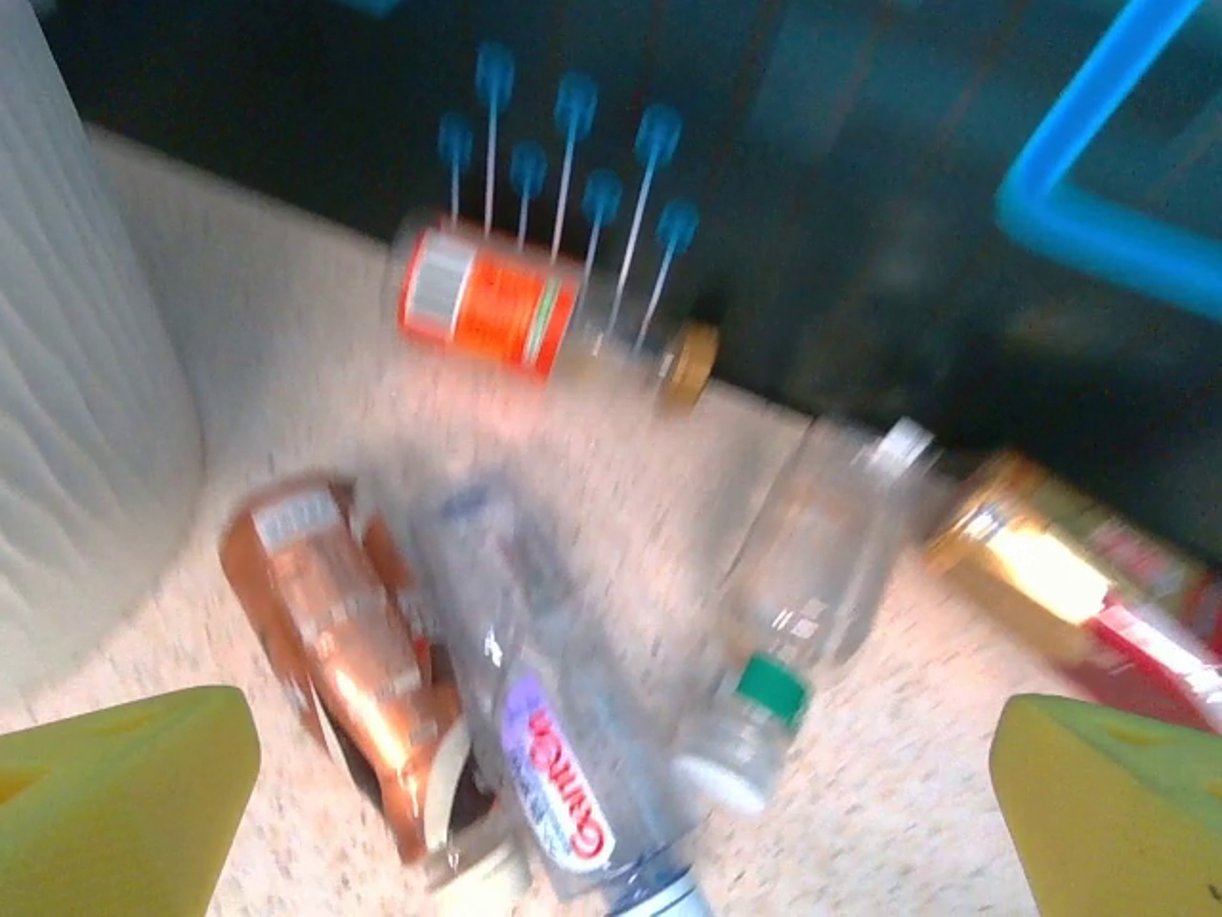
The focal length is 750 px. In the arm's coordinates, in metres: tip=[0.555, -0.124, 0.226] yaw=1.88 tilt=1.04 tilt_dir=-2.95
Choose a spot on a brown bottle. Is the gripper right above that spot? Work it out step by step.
Brown bottle: at (344, 652)
Going straight down, the gripper lands at: (514, 846)
Offset right in the picture ≈ -0.063 m
Offset up in the picture ≈ 0.054 m
Picture right, in the arm's axes = (cos(yaw), sin(yaw)) = (cos(1.88), sin(1.88)) = (-0.304, 0.953)
Picture up, in the arm's axes = (-sin(yaw), cos(yaw)) = (-0.953, -0.304)
Move = offset right × picture right + offset up × picture up = -0.063 × (-0.304, 0.953) + 0.054 × (-0.953, -0.304) = (-0.032, -0.076) m
Goal = tip + move = (0.555, -0.124) + (-0.032, -0.076) = (0.523, -0.200) m
Distance to move = √((-0.032)² + (-0.076)²) = 0.082 m
Lined up (within 0.02 m)? 0.082 ≥ 0.02, so no
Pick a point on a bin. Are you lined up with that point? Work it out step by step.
Bin: at (77, 423)
Going straight down, the gripper lands at: (514, 846)
Offset right in the picture ≈ -0.146 m
Offset up in the picture ≈ 0.104 m
Picture right, in the arm's axes = (cos(yaw), sin(yaw)) = (cos(1.88), sin(1.88)) = (-0.304, 0.953)
Picture up, in the arm's axes = (-sin(yaw), cos(yaw)) = (-0.953, -0.304)
Move = offset right × picture right + offset up × picture up = -0.146 × (-0.304, 0.953) + 0.104 × (-0.953, -0.304) = (-0.055, -0.171) m
Goal = tip + move = (0.555, -0.124) + (-0.055, -0.171) = (0.500, -0.295) m
Distance to move = √((-0.055)² + (-0.171)²) = 0.180 m
Lined up (within 0.02 m)? 0.180 ≥ 0.02, so no
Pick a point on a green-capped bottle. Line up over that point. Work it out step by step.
Green-capped bottle: at (802, 593)
Going straight down, the gripper lands at: (514, 846)
Offset right in the picture ≈ 0.103 m
Offset up in the picture ≈ 0.090 m
Picture right, in the arm's axes = (cos(yaw), sin(yaw)) = (cos(1.88), sin(1.88)) = (-0.304, 0.953)
Picture up, in the arm's axes = (-sin(yaw), cos(yaw)) = (-0.953, -0.304)
Move = offset right × picture right + offset up × picture up = 0.103 × (-0.304, 0.953) + 0.090 × (-0.953, -0.304) = (-0.117, 0.071) m
Goal = tip + move = (0.555, -0.124) + (-0.117, 0.071) = (0.438, -0.053) m
Distance to move = √((-0.117)² + 0.071²) = 0.137 m
Lined up before moving (within 0.02 m)? 0.137 ≥ 0.02, so no
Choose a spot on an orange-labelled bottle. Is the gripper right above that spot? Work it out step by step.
Orange-labelled bottle: at (506, 306)
Going straight down, the gripper lands at: (514, 846)
Offset right in the picture ≈ -0.024 m
Offset up in the picture ≈ 0.215 m
Picture right, in the arm's axes = (cos(yaw), sin(yaw)) = (cos(1.88), sin(1.88)) = (-0.304, 0.953)
Picture up, in the arm's axes = (-sin(yaw), cos(yaw)) = (-0.953, -0.304)
Move = offset right × picture right + offset up × picture up = -0.024 × (-0.304, 0.953) + 0.215 × (-0.953, -0.304) = (-0.198, -0.088) m
Goal = tip + move = (0.555, -0.124) + (-0.198, -0.088) = (0.357, -0.212) m
Distance to move = √((-0.198)² + (-0.088)²) = 0.217 m
Lined up (within 0.02 m)? 0.217 ≥ 0.02, so no
